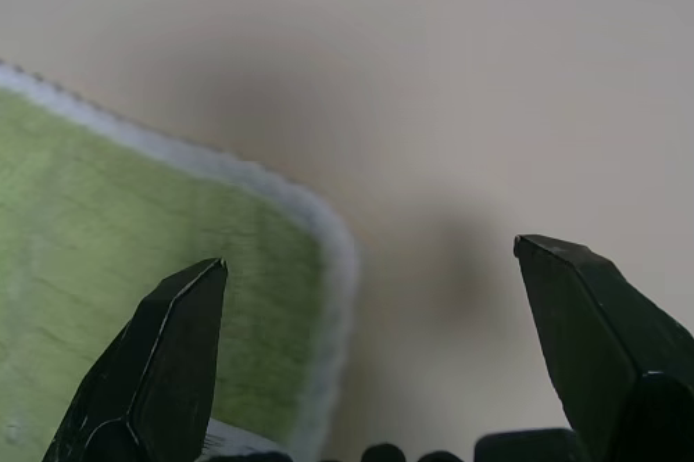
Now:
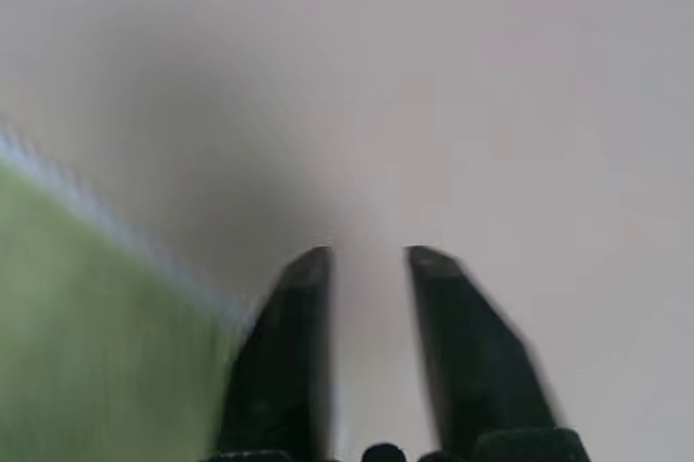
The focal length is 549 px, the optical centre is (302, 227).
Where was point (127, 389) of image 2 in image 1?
[130, 263]
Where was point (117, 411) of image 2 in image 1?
[122, 288]
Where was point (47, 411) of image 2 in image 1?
[48, 299]
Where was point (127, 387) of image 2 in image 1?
[130, 261]
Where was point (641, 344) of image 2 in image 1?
out of view
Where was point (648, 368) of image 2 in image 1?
out of view
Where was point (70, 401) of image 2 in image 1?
[70, 285]
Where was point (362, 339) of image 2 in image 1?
[399, 175]
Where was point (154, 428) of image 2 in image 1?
hidden
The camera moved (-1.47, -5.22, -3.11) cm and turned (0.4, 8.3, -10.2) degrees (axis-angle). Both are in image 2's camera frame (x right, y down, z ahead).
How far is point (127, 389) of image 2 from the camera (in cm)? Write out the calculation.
Match in image 1: (130, 263)
Lens distortion: small
Corrected for the turn = (130, 263) rotated by (-0.4, -8.3, 10.2) degrees = (34, 229)
Shift in y = 229 - 389 = -160 px
Pixels from centre = 229 - 227 = 2 px
Depth = (focal length · move down - pixels from centre · move ahead) / shift = (549 · (-5.22) - 2 · (-3.11)) / (-160) = (-2865.78 - (-6.22)) / (-160) = -2859.56 / (-160) = 17.9 cm
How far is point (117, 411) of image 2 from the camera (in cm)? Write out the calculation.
Match in image 1: (122, 288)
Lens distortion: small
Corrected for the turn = (122, 288) rotated by (-0.4, -8.3, 10.2) degrees = (20, 254)
Shift in y = 254 - 411 = -157 px
Pixels from centre = 254 - 227 = 27 px
Depth = (focal length · move down - pixels from centre · move ahead) / shift = (549 · (-5.22) - 27 · (-3.11)) / (-157) = (-2865.78 - (-83.97)) / (-157) = -2781.81 / (-157) = 17.7 cm
